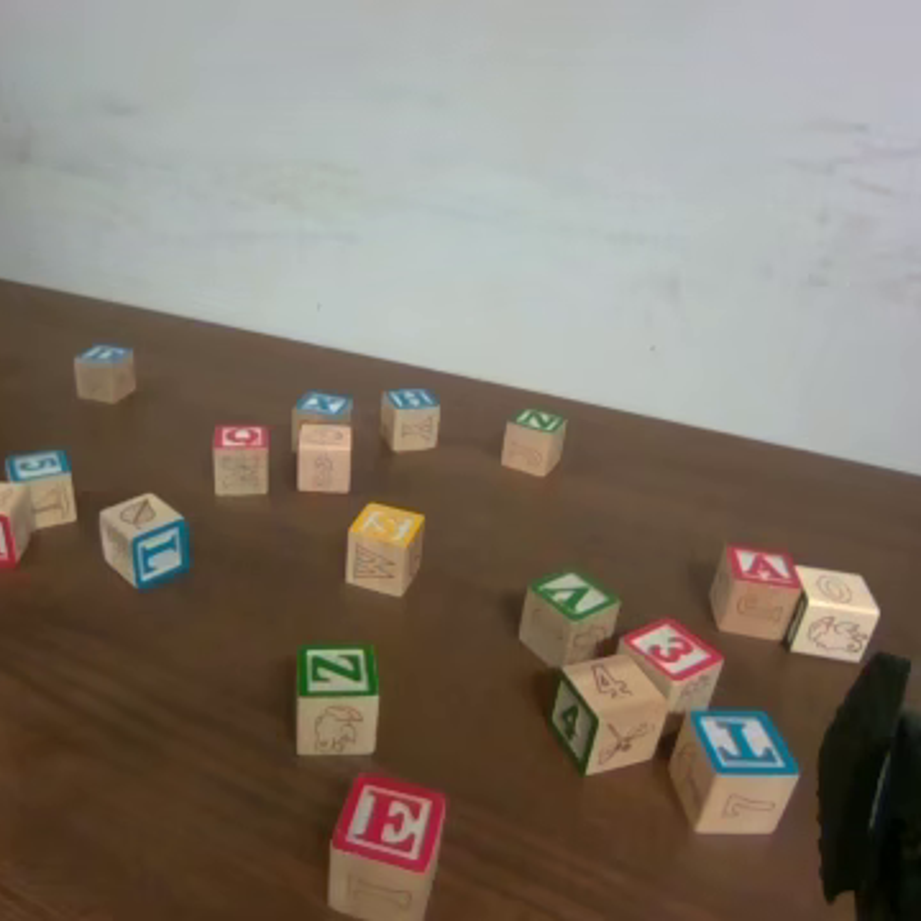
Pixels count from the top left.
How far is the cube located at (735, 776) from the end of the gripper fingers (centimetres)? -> It measures 24.2 cm.
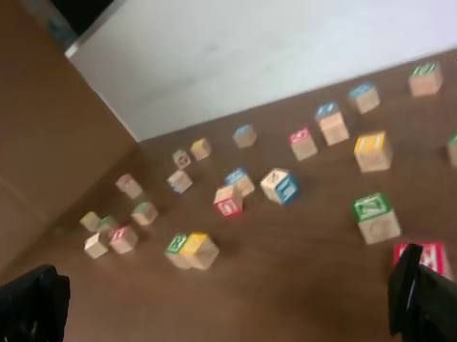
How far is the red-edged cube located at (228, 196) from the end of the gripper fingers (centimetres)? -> It measures 34.0 cm.
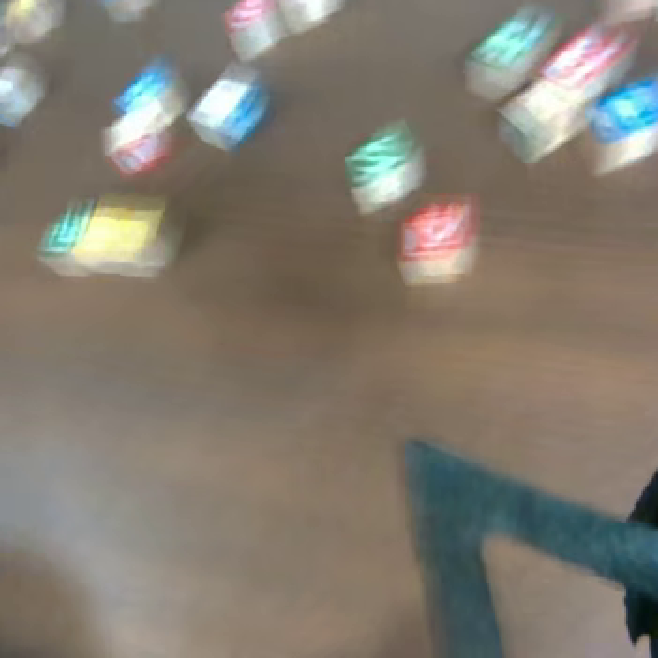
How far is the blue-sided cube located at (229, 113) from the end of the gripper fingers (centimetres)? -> It measures 41.2 cm.
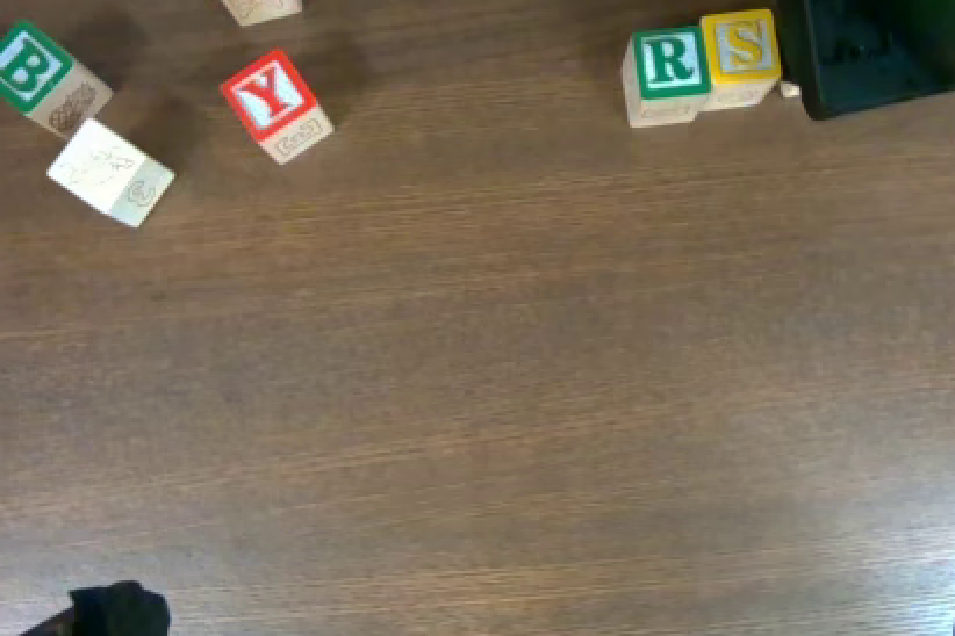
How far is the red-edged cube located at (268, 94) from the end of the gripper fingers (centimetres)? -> It measures 27.8 cm.
